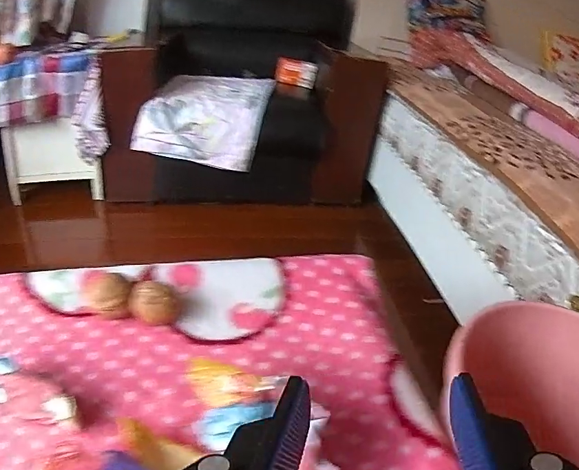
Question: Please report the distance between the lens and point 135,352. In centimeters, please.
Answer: 29.5 cm

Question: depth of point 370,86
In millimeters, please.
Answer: 1282 mm

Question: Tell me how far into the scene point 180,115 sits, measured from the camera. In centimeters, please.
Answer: 124.5 cm

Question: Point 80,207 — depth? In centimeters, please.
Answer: 141.8 cm

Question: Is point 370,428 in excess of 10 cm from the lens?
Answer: yes

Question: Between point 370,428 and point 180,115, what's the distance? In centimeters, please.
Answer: 117.6 cm

